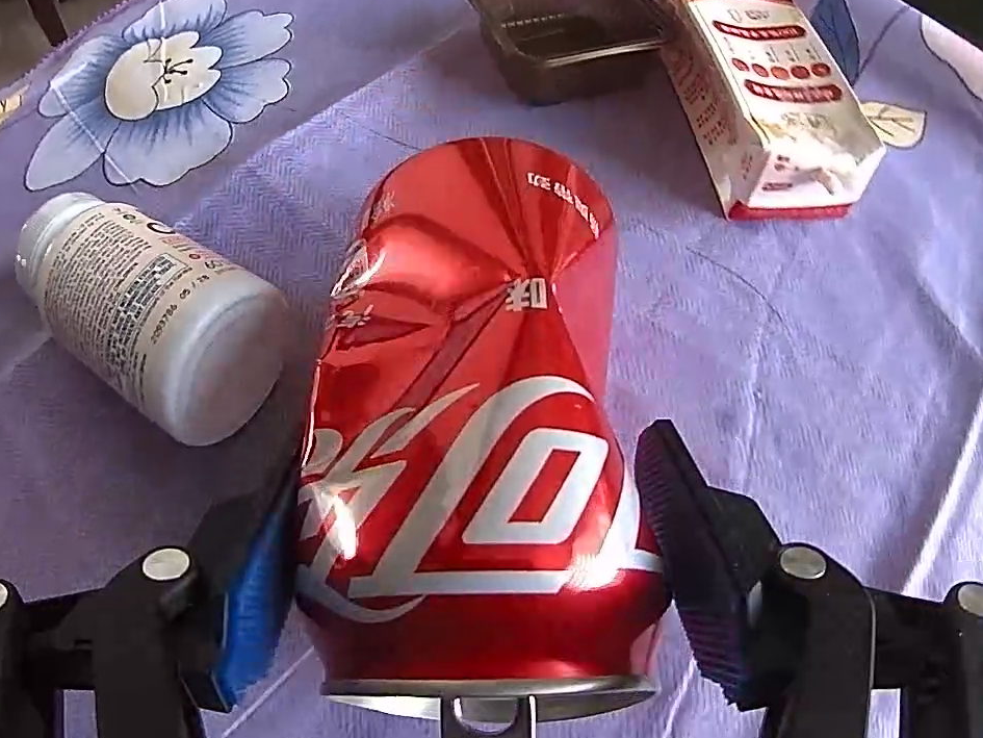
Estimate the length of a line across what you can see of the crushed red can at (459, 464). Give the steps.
True span ≈ 4.7 cm
Opposite edges: (301, 487), (616, 443)
Apparent span = sqrt((616 - 301)^2 + (487 - 443)^2) = 318 px
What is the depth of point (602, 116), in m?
0.230
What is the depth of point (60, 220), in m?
0.156
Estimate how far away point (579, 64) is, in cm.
21.1
